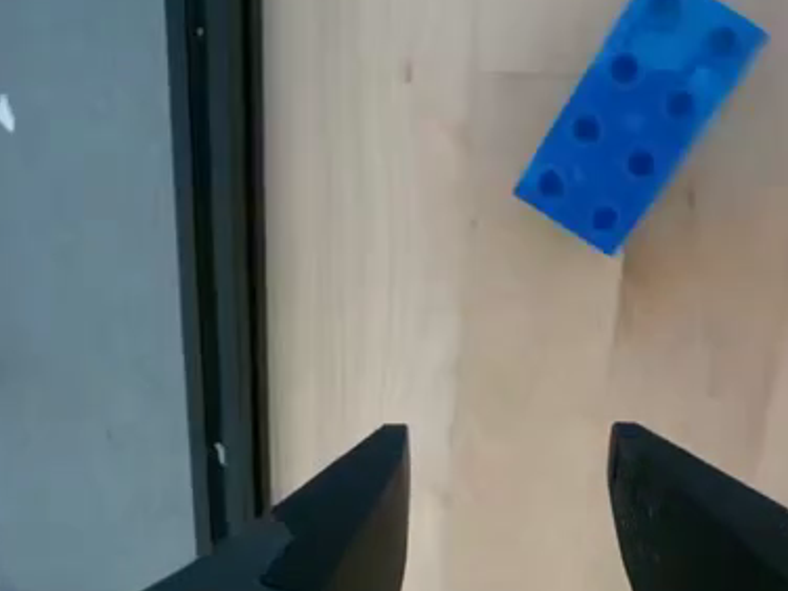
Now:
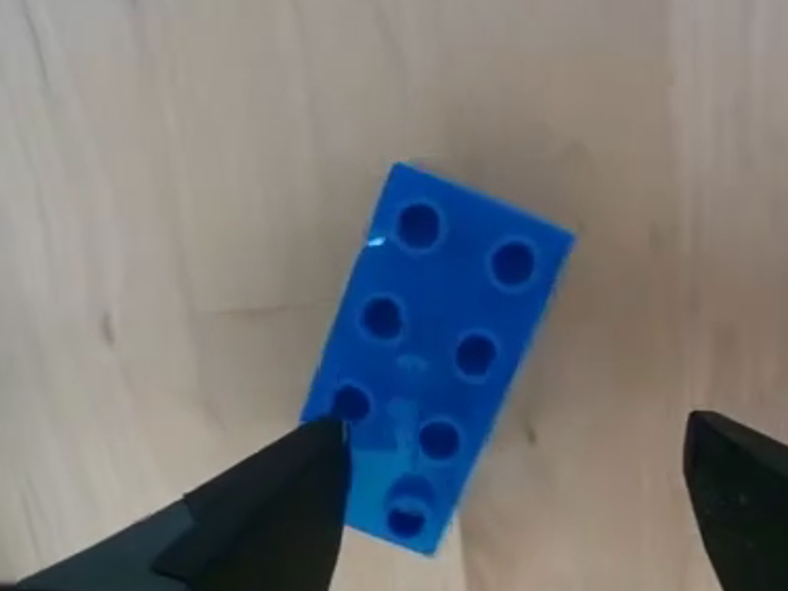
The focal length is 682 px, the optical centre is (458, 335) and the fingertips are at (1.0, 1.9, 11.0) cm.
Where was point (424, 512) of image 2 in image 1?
[617, 214]
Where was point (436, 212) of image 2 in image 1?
out of view
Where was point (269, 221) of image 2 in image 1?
[546, 7]
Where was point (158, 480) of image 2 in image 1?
[416, 203]
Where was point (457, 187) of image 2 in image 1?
out of view
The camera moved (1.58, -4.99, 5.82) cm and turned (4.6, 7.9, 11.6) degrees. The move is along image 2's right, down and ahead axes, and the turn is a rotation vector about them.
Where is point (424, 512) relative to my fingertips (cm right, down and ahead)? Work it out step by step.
Same point in image 1: (617, 214)
Lens distortion: small
Corrected for the turn = (617, 214) rotated by (-4.6, -7.9, -11.6) degrees = (499, 252)
Parallax in y = 252 - 512 = -260 px
Pixels from centre = 252 - 335 = -83 px
Depth = (focal length · move down - pixels from centre · move ahead) / parallax = (682 · (-4.99) - (-83) · 5.82) / (-260) = (-3403.18 - (-483.06)) / (-260) = -2920.12 / (-260) = 11.2 cm
Right of the camera = (x - centre x) · depth / focal length = (424 - 458) · 11.2 / 682 = -0.6 cm
Down from the camera = (y - centre y) · depth / focal length = (512 - 335) · 11.2 / 682 = 2.9 cm
From the fingertips = (right, down, depth) - fingertips = (-0.6, 2.9, 11.2) - (1.0, 1.9, 11.0) = (-1.6, 1.0, 0.2) cm
Would the fingertips close on that exact spot? maybe
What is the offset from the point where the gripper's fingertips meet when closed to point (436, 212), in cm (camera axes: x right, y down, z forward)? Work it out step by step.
Same point in image 1: out of view, so can't triangulate
Estimated depth ≈ 10.2 cm
Right of the camera = (x - centre x) · depth / focal length = (436 - 458) · 10.2 / 682 = -0.3 cm
Down from the camera = (y - centre y) · depth / focal length = (212 - 335) · 10.2 / 682 = -1.8 cm
From the fingertips = (right, down, depth) - fingertips = (-0.3, -1.8, 10.2) - (1.0, 1.9, 11.0) = (-1.3, -3.7, -0.8) cm
Would the fingertips close on that exact spot? no
